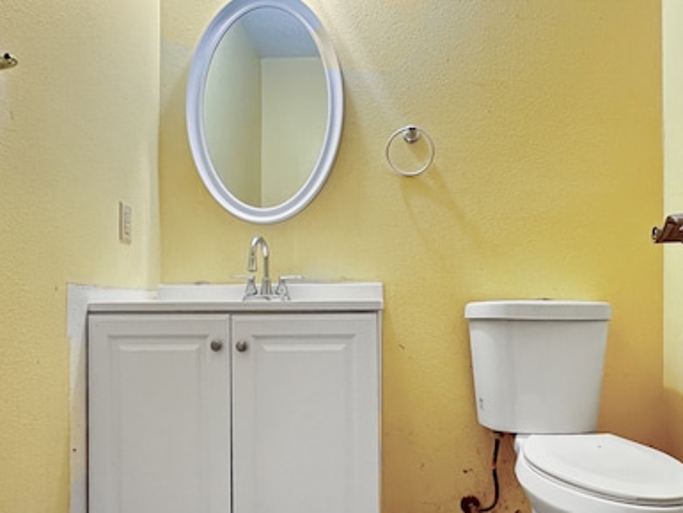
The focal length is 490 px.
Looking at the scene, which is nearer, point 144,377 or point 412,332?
point 144,377

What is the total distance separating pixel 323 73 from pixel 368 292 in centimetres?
72

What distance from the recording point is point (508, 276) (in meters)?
1.54

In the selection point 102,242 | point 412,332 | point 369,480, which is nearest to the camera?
point 369,480

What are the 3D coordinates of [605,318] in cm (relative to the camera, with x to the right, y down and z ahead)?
(74, 18, 133)

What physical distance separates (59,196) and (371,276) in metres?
0.87

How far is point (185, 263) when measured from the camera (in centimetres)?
163

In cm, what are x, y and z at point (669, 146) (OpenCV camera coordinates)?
(101, -33, 152)

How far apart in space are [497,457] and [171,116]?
1535mm

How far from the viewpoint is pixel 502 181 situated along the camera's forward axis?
62.3 inches

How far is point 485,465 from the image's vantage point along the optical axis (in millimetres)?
1470

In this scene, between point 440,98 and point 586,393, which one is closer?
point 586,393

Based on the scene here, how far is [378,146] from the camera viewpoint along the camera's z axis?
1.62 metres

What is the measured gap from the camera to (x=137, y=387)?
115cm

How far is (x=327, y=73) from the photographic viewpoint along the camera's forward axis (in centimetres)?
164

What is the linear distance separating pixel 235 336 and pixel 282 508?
422 mm

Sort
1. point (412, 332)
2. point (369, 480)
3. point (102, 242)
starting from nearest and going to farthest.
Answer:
point (369, 480) → point (102, 242) → point (412, 332)

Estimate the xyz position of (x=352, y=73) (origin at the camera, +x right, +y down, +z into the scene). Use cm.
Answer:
(4, -58, 166)

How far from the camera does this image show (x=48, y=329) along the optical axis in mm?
1044

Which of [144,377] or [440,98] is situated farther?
[440,98]

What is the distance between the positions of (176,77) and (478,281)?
120cm

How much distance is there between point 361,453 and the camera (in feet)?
3.61

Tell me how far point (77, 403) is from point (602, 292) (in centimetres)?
151
